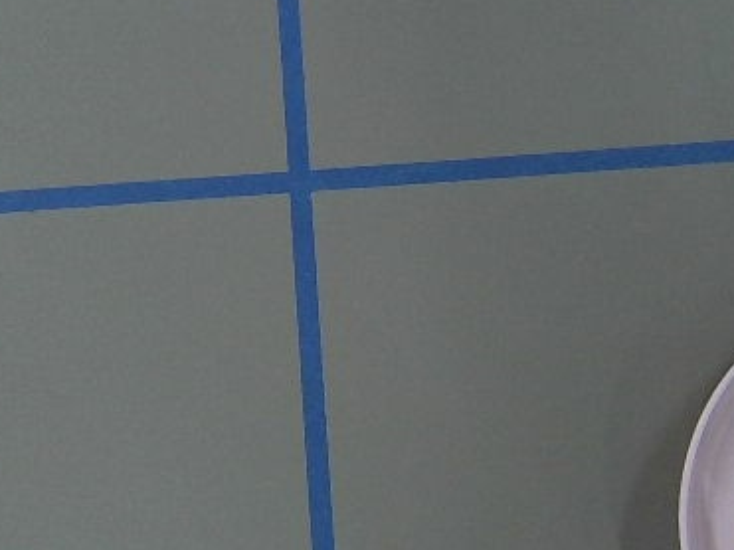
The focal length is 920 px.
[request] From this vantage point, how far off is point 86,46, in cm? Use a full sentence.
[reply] The camera is separated from point 86,46 by 44.1 centimeters.
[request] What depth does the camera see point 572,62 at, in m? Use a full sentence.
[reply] Point 572,62 has a depth from the camera of 0.435 meters.
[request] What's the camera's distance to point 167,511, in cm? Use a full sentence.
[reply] Point 167,511 has a depth from the camera of 41.7 centimeters.
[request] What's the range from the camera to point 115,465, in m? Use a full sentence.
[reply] From where the picture was taken, point 115,465 is about 0.420 meters away.
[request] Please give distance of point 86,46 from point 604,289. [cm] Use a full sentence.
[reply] Between point 86,46 and point 604,289, the distance is 27.0 centimeters.
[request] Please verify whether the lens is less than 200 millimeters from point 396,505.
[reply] nope
